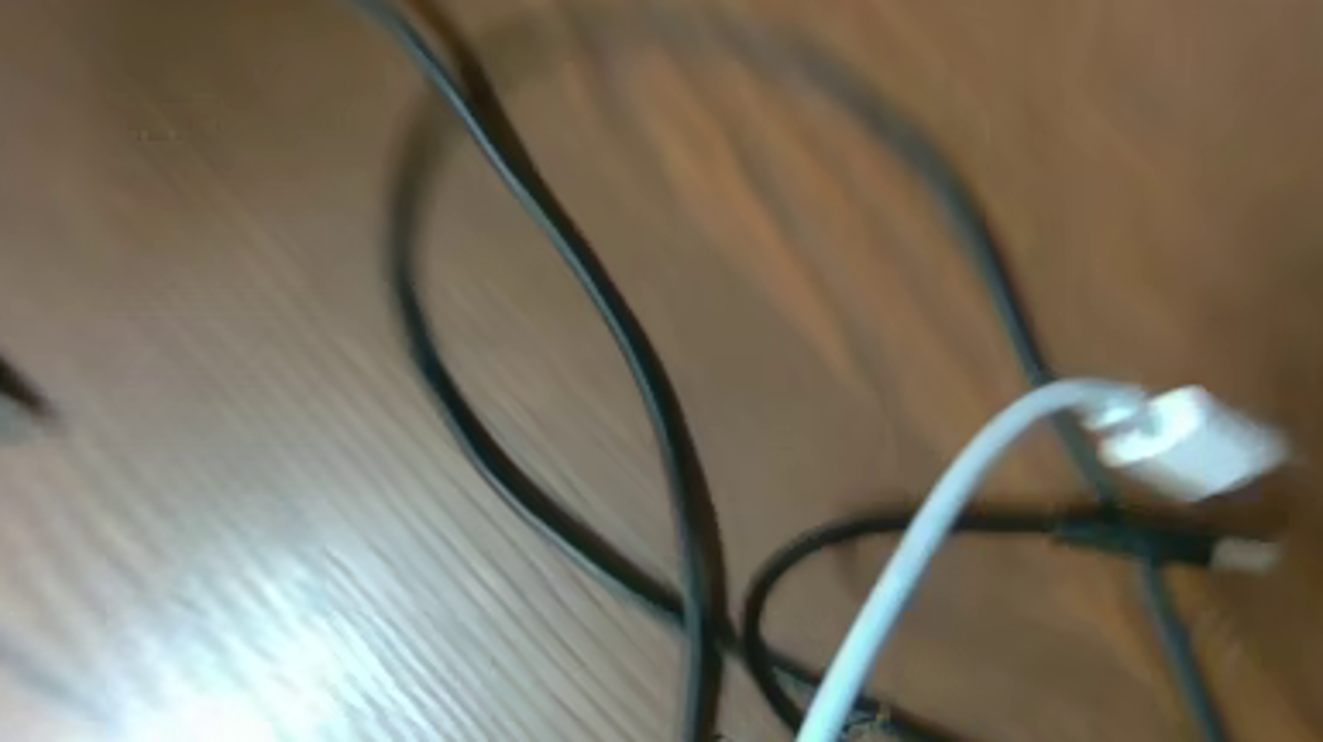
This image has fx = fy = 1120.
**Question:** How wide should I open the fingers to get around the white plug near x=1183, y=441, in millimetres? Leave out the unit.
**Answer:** 34

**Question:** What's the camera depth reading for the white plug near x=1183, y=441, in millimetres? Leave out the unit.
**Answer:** 254

